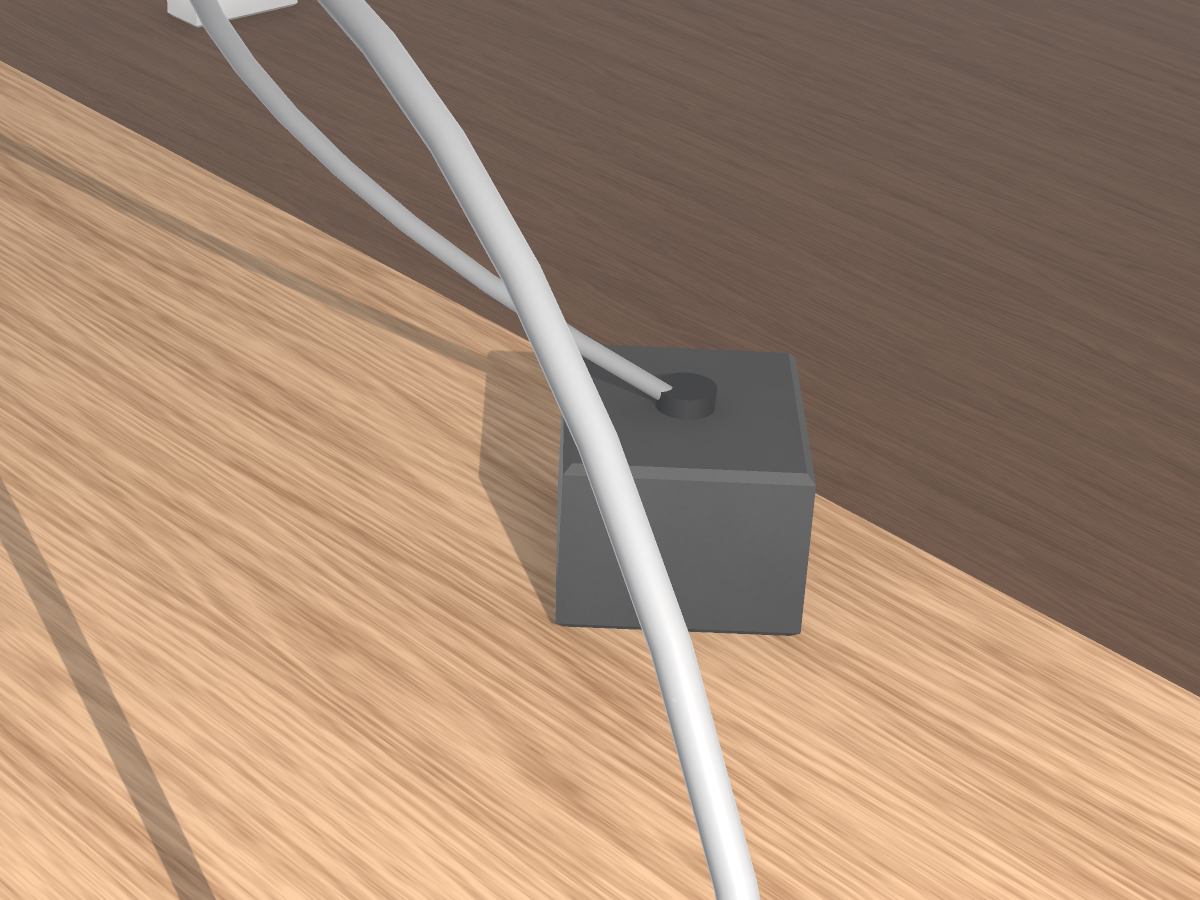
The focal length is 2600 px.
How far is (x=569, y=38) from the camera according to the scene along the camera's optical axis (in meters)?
3.176

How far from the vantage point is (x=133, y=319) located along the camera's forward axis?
2.368 feet

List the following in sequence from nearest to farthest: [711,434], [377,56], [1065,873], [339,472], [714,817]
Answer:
1. [714,817]
2. [377,56]
3. [1065,873]
4. [711,434]
5. [339,472]

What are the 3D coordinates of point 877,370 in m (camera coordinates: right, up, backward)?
(0.258, 0.074, -2.412)

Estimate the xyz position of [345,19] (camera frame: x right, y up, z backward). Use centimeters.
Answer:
(-3.1, 5.2, -31.3)

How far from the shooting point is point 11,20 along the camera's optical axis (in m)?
3.130

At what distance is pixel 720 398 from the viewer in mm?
604

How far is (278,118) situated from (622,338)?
1937 millimetres

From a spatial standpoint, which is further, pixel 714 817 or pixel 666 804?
pixel 666 804

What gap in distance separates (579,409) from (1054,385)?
2.173m

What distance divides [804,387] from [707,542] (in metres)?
1.802

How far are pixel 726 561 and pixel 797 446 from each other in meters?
0.031

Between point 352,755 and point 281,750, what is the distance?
0.049ft

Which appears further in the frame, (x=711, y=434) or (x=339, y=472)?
(x=339, y=472)

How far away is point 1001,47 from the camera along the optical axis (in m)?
3.230

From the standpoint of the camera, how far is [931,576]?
621mm

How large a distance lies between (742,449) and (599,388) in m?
0.042

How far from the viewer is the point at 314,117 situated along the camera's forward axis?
2.901 meters

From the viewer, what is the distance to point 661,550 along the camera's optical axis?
58.1 centimetres

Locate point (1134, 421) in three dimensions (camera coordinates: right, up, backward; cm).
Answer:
(48.3, 2.6, -234.7)

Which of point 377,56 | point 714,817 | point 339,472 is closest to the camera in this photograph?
point 714,817

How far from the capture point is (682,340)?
2447 mm

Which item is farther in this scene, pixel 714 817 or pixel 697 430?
pixel 697 430
